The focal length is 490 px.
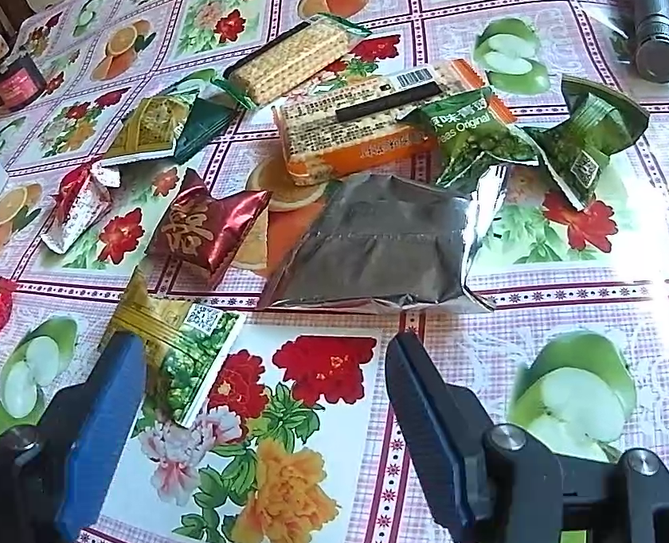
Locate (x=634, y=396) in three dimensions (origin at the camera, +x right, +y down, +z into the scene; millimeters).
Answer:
(105, 46, 144)

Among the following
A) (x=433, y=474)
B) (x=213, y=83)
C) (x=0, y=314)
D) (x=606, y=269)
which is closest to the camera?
(x=433, y=474)

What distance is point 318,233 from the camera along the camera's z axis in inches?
7.98

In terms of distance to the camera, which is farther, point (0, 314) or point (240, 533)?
point (0, 314)

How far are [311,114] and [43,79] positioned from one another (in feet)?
1.319

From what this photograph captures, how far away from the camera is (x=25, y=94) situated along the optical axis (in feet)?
1.449

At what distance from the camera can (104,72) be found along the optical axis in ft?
1.420

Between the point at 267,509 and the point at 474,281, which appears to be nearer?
the point at 267,509

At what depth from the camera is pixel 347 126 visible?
0.243 metres

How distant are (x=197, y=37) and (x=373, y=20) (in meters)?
0.172

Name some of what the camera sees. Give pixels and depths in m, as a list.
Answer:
- black flashlight [649, 9]: 0.230 m
- large silver foil pack [390, 248]: 0.185 m
- green pea packet [191, 352]: 0.186 m

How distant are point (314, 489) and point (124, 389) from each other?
0.287 feet

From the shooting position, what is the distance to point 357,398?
6.89 inches

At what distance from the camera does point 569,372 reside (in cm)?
15.8

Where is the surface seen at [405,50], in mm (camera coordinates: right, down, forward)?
(53, -150, 313)

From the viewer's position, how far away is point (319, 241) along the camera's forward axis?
0.200 m

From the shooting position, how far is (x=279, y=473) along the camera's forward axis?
0.162 meters

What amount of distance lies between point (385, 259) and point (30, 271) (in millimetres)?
220
